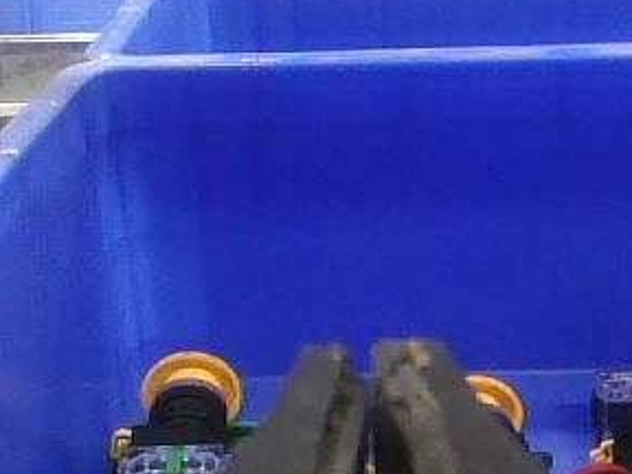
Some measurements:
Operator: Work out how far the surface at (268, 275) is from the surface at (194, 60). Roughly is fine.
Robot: 4 inches
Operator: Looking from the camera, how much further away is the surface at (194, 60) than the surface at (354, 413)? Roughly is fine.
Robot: 14 inches
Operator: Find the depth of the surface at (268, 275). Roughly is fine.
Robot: 20 inches
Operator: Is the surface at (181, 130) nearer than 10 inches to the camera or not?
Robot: no
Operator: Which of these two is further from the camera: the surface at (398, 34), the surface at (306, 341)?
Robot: the surface at (398, 34)
